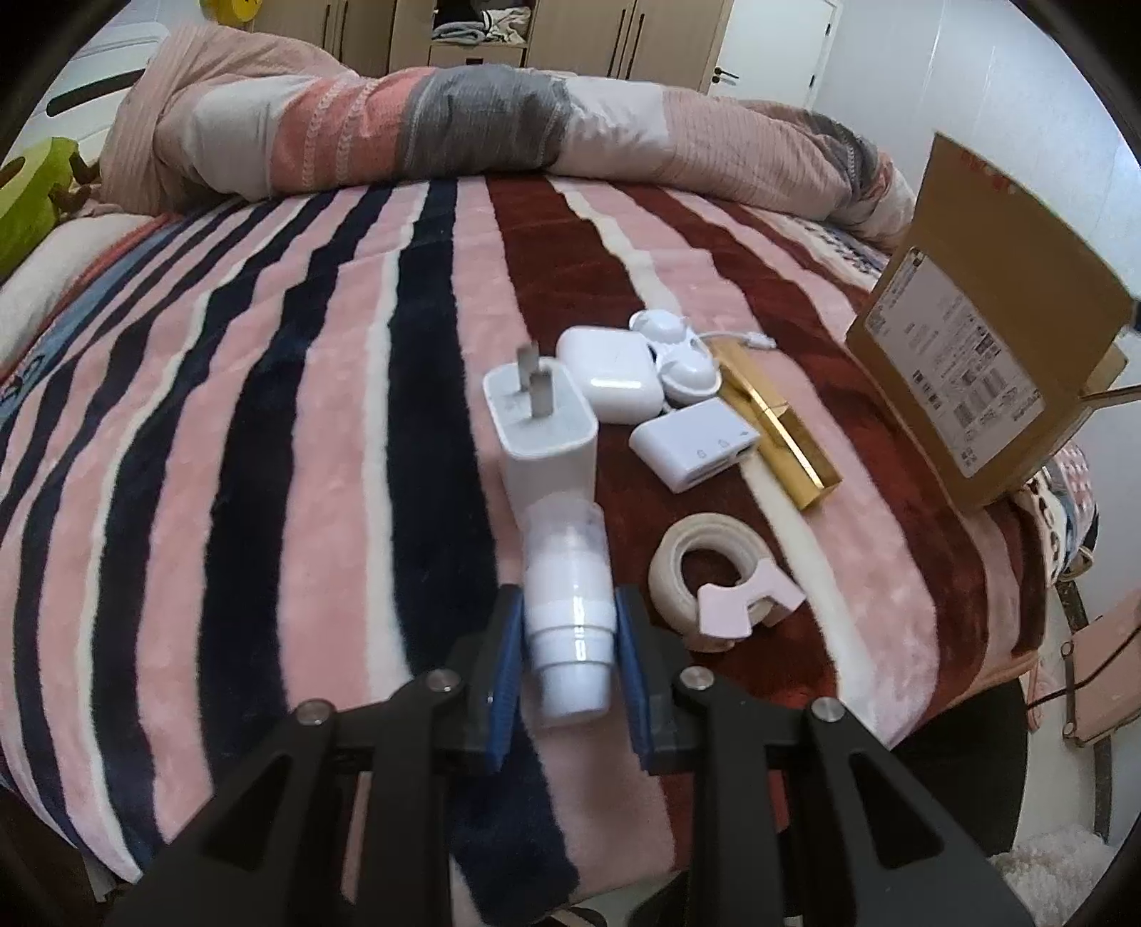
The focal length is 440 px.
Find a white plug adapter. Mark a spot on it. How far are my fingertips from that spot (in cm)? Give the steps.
Where the fingertips would meet: at (568, 597), depth ~ 13.1 cm
White plug adapter: at (543, 428), depth ~ 11.4 cm
Forward = object depth - fingertip depth = 11.4 - 13.1 = -1.7 cm
Right of the fingertips ~ -0.7 cm
Down from the fingertips ~ -4.9 cm
Distance = sqrt(forward**2 + right**2 + down**2) = sqrt((-1.7)**2 + (-0.7)**2 + (-4.9)**2) = 5.2 cm
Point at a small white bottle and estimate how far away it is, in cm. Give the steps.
Position in the image: (568, 606)
Edges: (526, 610), (615, 605)
Span in pixels = sqrt((615 - 526)**2 + (610 - 605)**2) = 89 px
Physical span ~ 2.3 cm
Depth = focal length * physical span / span in pixels = 440 * 2.3 / 89 = 11.4 cm
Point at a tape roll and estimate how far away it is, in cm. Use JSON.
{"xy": [706, 570], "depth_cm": 14.2}
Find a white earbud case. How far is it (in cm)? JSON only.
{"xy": [613, 371], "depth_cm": 17.5}
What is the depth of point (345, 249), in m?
0.248
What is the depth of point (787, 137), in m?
0.477
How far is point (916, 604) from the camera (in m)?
0.146
